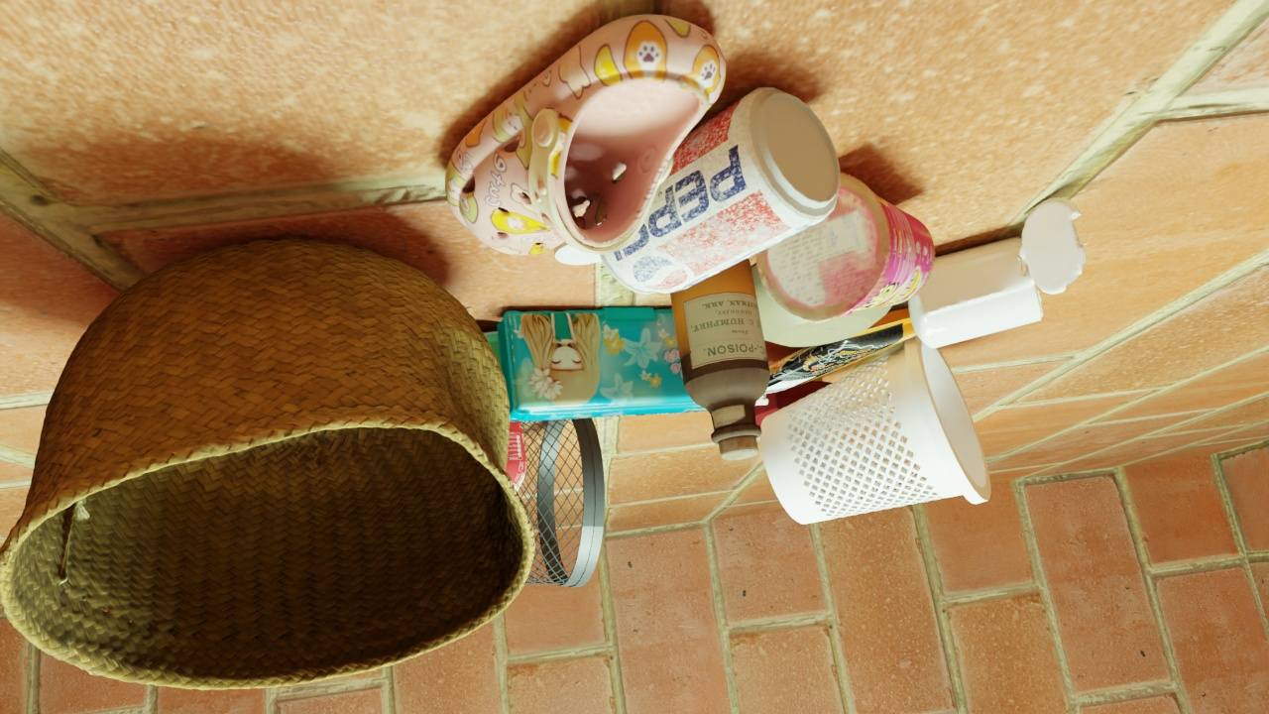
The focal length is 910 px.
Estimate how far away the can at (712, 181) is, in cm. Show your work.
Edge pixels: (612, 274), (825, 129)
Physical size ~ 14.9 cm
Apparent size = sqrt((825 - 612)**2 + (274 - 129)**2) = 258 px
Distance = focal length * physical size / apparent size = 910 * 14.9 / 258 = 52.6 cm
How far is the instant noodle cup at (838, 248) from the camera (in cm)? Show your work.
Edge pixels: (793, 314), (904, 211)
Physical size ~ 10.5 cm
Apparent size = sqrt((904 - 793)**2 + (314 - 211)**2) = 151 px
Distance = focal length * physical size / apparent size = 910 * 10.5 / 151 = 63.3 cm
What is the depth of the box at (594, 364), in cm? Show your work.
Edge pixels: (487, 335), (702, 410)
Physical size ~ 20.0 cm
Apparent size = sqrt((702 - 487)**2 + (410 - 335)**2) = 228 px
Distance = focal length * physical size / apparent size = 910 * 20.0 / 228 = 79.8 cm
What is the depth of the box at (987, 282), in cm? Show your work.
Edge pixels: (913, 328), (1079, 240)
Physical size ~ 15.2 cm
Apparent size = sqrt((1079 - 913)**2 + (328 - 240)**2) = 188 px
Distance = focal length * physical size / apparent size = 910 * 15.2 / 188 = 73.6 cm
